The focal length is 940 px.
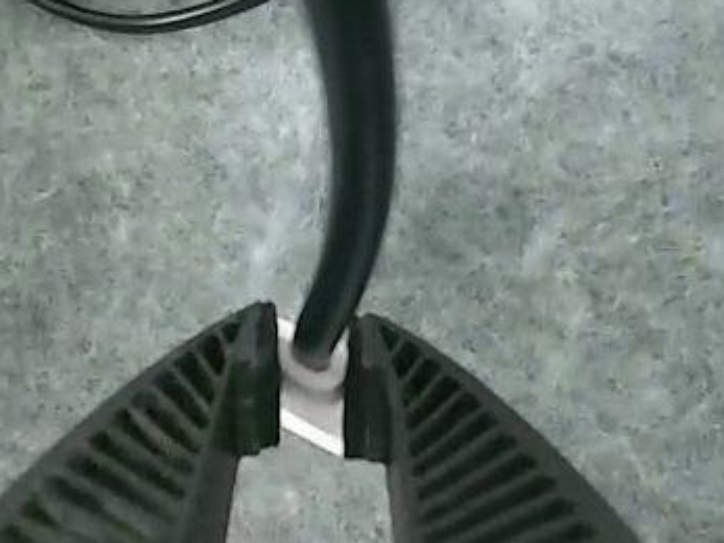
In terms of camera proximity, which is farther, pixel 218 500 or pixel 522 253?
pixel 522 253

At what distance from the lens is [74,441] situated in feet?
0.326

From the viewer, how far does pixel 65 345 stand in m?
0.185

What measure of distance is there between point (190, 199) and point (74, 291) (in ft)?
0.094

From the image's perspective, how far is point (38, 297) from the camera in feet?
0.608

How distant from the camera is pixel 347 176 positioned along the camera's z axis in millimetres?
91

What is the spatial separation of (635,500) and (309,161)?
8.7 cm

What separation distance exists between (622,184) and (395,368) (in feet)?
0.256

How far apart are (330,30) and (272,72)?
111 mm

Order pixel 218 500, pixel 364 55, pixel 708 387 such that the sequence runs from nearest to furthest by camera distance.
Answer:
pixel 364 55, pixel 218 500, pixel 708 387

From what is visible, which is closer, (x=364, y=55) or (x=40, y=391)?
(x=364, y=55)

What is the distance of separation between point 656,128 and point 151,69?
0.100 m

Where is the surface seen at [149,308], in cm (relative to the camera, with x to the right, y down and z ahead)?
(-4.1, 0.7, 18.4)

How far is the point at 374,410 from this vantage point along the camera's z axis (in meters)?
0.117

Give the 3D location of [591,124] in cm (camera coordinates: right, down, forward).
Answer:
(4.4, -2.8, 17.8)

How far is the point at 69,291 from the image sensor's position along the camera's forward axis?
0.607ft

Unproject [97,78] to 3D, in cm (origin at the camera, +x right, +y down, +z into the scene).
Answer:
(-5.3, -3.9, 18.7)

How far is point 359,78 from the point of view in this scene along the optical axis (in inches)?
3.13

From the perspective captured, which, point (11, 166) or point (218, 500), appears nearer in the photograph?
point (218, 500)

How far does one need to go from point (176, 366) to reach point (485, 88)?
0.094 meters

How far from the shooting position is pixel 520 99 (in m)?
0.180

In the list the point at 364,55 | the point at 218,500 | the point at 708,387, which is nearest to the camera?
the point at 364,55

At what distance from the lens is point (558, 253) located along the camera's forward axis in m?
0.178
